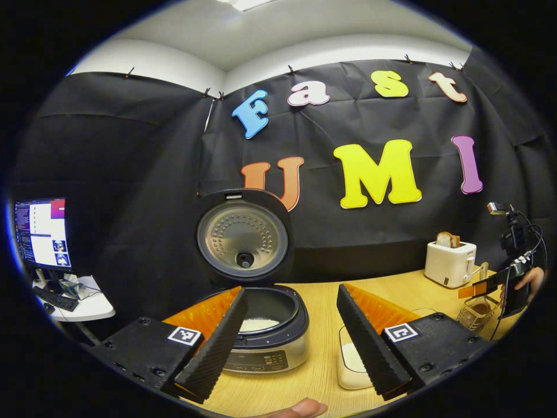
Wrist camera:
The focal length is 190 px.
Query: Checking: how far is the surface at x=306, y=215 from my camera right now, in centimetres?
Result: 76.5 centimetres
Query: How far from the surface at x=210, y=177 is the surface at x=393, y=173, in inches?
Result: 35.7 inches
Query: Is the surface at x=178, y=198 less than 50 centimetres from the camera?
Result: no
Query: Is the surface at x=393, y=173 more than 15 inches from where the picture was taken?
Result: yes
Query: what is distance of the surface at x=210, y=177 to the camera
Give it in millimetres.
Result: 968 millimetres
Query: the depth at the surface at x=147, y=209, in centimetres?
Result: 72.5 centimetres
